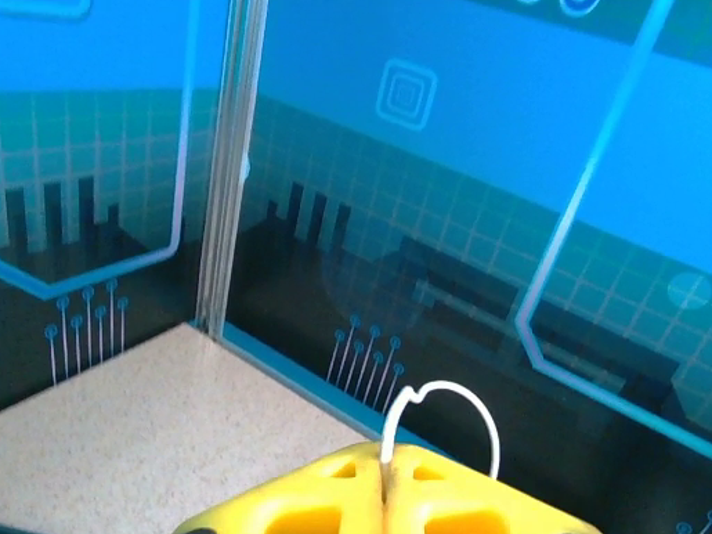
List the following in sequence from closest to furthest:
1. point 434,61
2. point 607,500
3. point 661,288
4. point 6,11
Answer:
point 6,11 < point 661,288 < point 434,61 < point 607,500

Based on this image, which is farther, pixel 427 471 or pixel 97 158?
pixel 97 158

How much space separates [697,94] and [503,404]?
1.470 feet

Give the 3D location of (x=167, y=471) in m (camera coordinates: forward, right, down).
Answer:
(0.676, -0.235, 0.256)

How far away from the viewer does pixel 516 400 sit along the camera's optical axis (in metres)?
0.733

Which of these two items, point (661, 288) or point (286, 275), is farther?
point (286, 275)

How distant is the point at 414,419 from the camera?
83.8 centimetres

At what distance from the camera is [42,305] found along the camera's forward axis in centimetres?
70.0

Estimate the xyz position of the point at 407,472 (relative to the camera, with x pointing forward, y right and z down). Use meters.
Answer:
(0.078, 0.008, 0.030)

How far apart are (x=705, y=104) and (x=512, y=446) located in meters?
0.498

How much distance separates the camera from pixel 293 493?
7.2 centimetres

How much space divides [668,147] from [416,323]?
39.2cm

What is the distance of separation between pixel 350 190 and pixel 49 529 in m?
0.541

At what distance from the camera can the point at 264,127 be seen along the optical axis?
816 millimetres

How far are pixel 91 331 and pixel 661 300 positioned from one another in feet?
2.488

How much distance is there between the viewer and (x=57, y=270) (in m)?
0.696

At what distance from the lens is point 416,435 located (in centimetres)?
84.3

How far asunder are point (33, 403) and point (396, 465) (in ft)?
2.595

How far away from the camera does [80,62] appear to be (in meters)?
0.610

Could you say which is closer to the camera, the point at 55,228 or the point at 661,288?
the point at 661,288

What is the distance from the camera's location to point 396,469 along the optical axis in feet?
0.258

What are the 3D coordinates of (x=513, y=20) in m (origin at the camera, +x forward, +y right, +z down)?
(0.590, 0.175, -0.273)

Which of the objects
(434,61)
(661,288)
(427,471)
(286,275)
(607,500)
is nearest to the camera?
(427,471)
